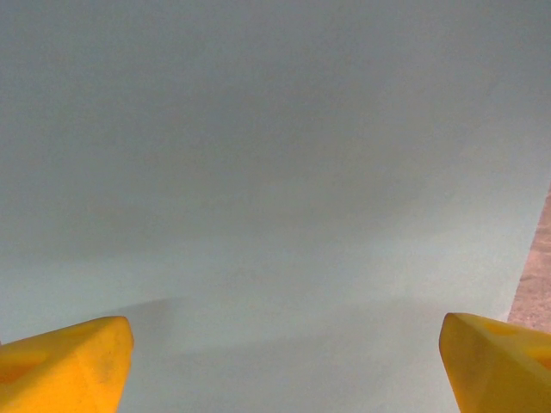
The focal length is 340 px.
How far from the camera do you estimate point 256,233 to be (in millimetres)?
115

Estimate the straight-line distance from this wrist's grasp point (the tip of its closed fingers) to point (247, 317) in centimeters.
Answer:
3.9

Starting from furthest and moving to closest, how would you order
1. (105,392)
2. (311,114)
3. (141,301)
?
1. (141,301)
2. (311,114)
3. (105,392)

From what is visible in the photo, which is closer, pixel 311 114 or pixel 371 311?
pixel 311 114

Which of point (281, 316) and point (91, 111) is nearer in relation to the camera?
point (91, 111)

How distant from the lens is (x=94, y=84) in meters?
0.096

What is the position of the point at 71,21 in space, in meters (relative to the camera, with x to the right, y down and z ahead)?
(-0.056, -0.050, 0.090)

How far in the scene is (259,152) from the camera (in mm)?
105

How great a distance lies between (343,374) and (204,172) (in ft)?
0.335

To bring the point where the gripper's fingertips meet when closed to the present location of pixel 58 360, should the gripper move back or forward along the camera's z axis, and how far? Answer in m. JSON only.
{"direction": "back", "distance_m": 0.026}

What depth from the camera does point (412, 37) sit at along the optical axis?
0.311 feet

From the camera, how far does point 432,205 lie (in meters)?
0.115

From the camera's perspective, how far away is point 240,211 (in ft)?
0.368

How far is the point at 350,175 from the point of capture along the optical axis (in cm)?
10.9

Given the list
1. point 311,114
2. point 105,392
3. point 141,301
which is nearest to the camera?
point 105,392

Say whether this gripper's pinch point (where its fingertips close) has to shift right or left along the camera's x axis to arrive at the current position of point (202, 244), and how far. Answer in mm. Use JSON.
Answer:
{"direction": "left", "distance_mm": 28}

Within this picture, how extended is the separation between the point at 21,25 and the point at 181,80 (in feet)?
0.142

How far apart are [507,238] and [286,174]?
84mm

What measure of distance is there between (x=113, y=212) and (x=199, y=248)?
0.030 metres

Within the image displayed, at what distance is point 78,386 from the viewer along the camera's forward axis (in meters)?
0.071

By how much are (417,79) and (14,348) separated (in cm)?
12.2

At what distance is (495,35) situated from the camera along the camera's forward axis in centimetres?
9.6

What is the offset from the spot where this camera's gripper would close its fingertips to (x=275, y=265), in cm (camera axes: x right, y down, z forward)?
(-0.3, -1.4, 2.7)

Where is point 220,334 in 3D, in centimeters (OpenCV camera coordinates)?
(-2.3, 4.9, 13.1)

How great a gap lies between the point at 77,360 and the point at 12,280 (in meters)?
0.070

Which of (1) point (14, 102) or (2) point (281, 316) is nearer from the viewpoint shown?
(1) point (14, 102)

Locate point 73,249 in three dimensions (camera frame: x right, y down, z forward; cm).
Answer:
(-7.0, 1.5, 11.4)
